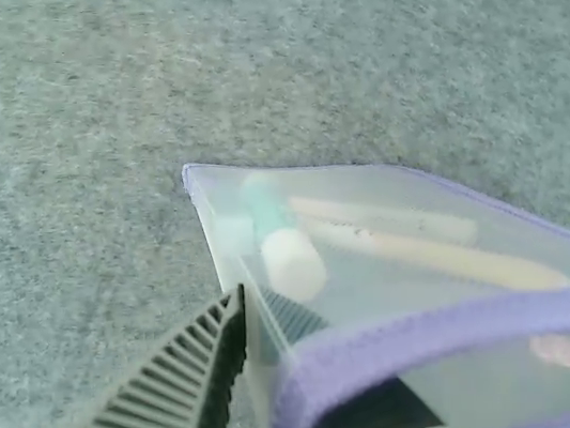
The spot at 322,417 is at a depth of 85 mm.
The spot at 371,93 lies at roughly 310 mm from the camera.
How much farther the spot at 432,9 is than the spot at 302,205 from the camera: 68 mm.
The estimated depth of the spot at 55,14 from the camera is 286 mm.
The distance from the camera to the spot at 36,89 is 274 mm.
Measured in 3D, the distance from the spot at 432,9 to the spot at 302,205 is 176 mm.
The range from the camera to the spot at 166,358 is 99 mm.
